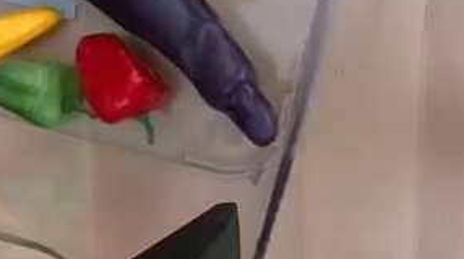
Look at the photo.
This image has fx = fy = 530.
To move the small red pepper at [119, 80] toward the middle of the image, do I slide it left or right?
right
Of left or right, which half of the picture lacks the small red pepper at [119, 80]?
right
